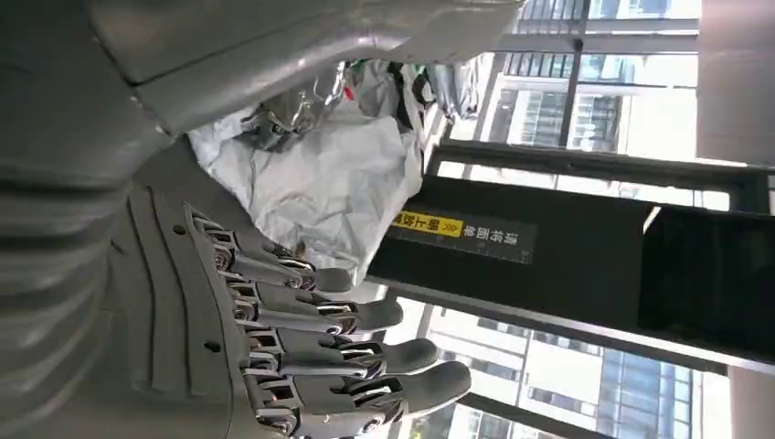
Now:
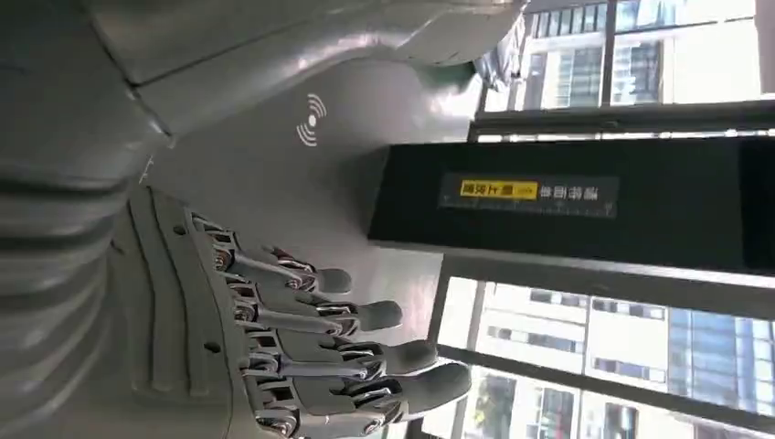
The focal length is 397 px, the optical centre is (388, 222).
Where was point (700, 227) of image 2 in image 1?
[603, 283]
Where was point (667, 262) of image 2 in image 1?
[571, 313]
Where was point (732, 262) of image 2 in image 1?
[627, 320]
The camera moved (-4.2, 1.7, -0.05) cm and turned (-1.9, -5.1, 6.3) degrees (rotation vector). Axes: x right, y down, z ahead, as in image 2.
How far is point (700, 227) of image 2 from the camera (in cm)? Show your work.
Same point in image 1: (603, 283)
Lens distortion: small
With the camera's turn undone = (603, 283) rotated by (1.9, 5.1, -6.3) degrees = (655, 245)
Parallax in x = 655 − 700 = -45 px
Pixels from centre = 655 − 388 = 267 px
Depth = (focal length × move right − pixels from centre × move ahead) / parallax = (397 × (-4.2) − 267 × (-0.05)) / (-45) = (-1667.4 − (-13.35)) / (-45) = -1654.05 / (-45) = 36.8 cm
